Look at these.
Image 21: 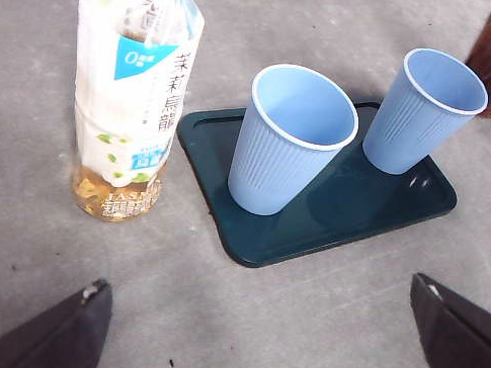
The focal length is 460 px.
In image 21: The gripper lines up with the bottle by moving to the left.
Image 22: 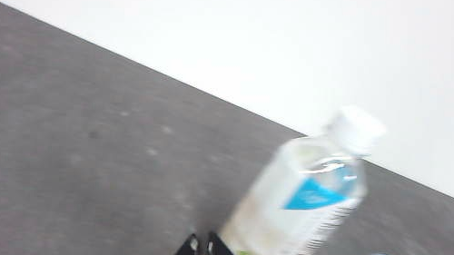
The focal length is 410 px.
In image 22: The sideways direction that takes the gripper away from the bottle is left.
